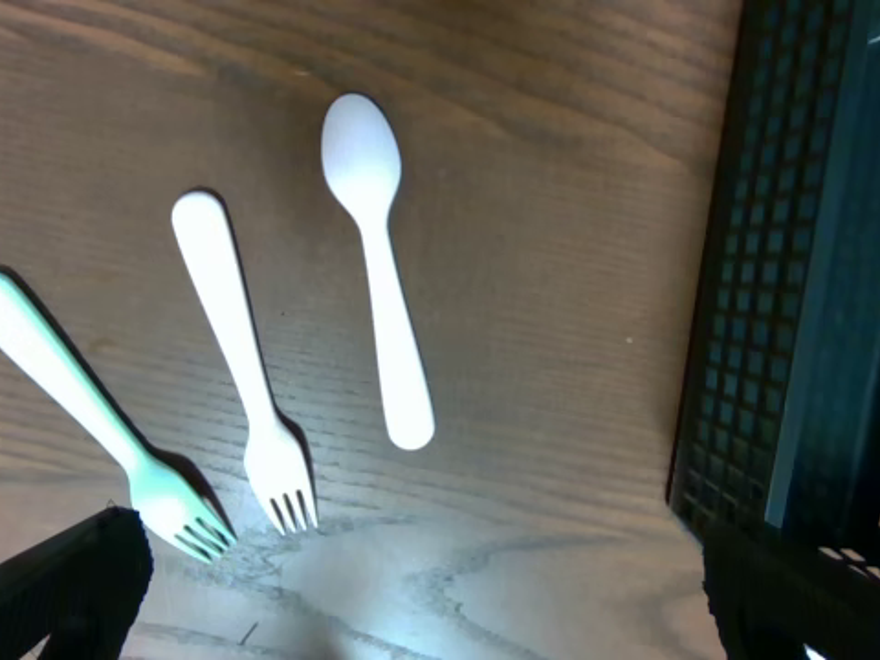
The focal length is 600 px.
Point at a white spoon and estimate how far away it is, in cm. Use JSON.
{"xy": [362, 154], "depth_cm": 25.9}
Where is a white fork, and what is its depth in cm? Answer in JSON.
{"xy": [275, 461], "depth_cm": 27.2}
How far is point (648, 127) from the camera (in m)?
0.28
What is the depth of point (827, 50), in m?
0.22
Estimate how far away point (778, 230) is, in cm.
23.4
